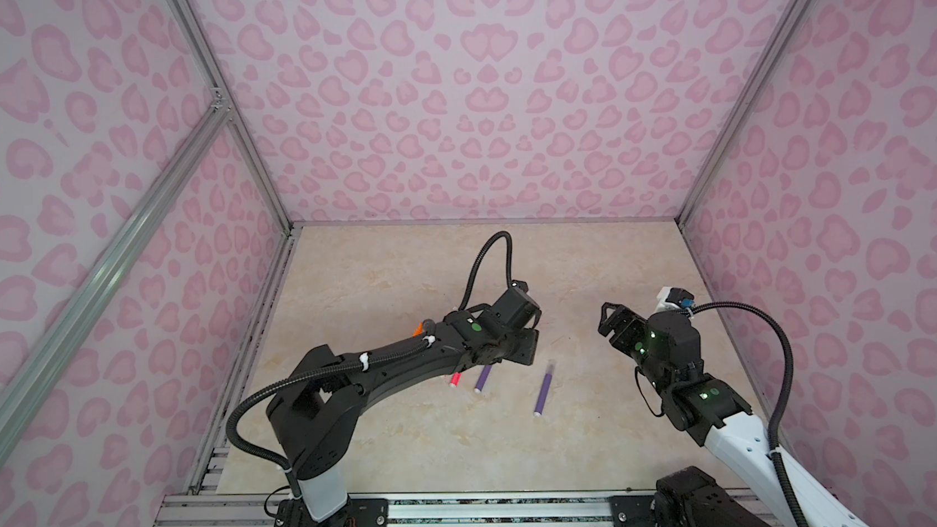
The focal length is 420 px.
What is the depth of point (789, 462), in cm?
48.3
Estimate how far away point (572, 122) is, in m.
1.023
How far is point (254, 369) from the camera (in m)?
0.963
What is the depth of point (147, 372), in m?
0.748
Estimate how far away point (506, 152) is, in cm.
108.7
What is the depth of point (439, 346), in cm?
56.1
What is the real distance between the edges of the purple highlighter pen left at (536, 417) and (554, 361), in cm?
13.1
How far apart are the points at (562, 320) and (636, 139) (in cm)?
50.0
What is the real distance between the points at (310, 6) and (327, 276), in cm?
62.4
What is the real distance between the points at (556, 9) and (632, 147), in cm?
40.9
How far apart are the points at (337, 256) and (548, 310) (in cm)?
59.4
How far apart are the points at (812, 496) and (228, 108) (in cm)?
119.4
